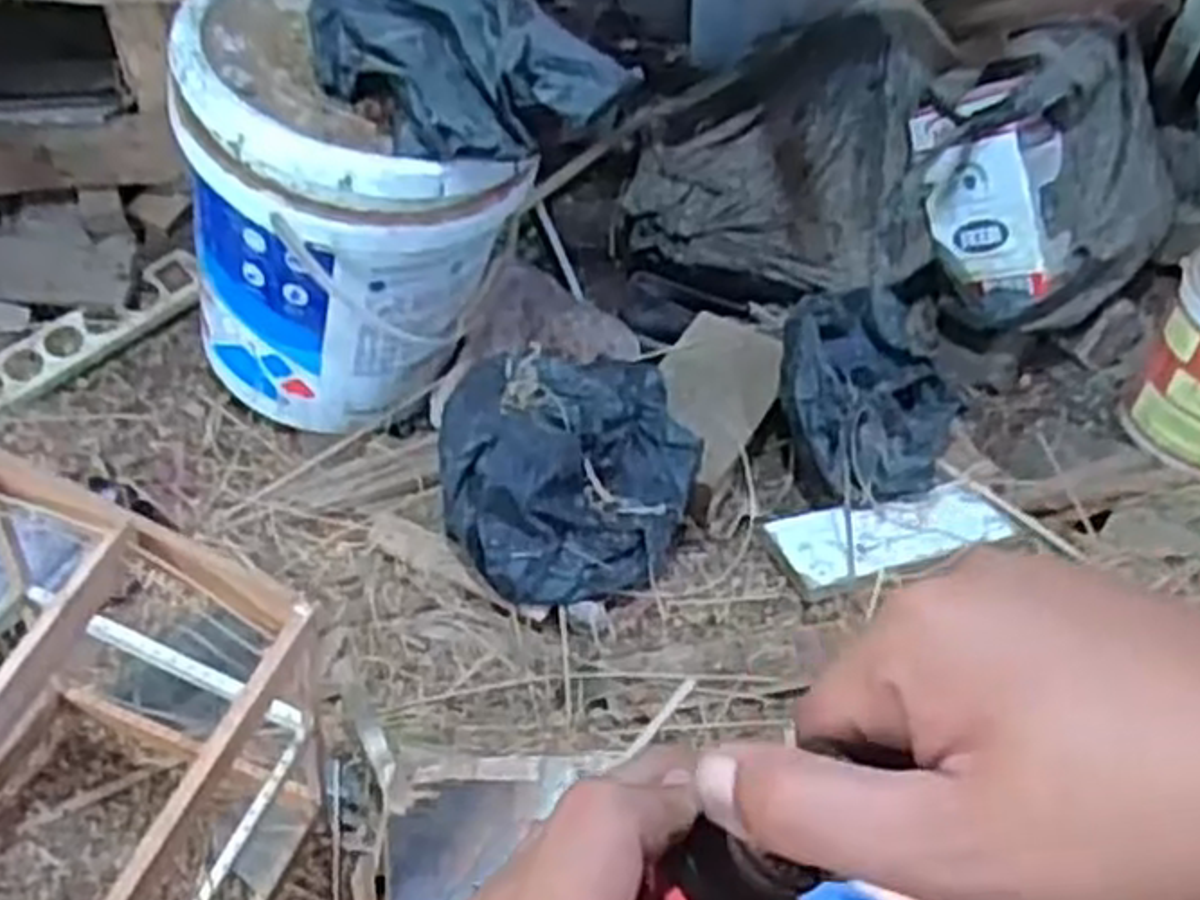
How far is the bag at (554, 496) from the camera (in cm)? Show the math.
Edges: (438, 467), (700, 467)
True span ≈ 23.5 cm
Apparent span = 700 - 438 = 262 px
Focal length ≈ 1220 px
Depth = focal length × true span / apparent span = 1220 × 23.5 / 262 = 109.4 cm
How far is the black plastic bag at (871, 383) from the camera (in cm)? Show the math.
Edges: (870, 287), (870, 504)
True span ≈ 21.3 cm
Apparent span = 504 - 287 = 217 px
Depth = focal length × true span / apparent span = 1220 × 21.3 / 217 = 119.8 cm
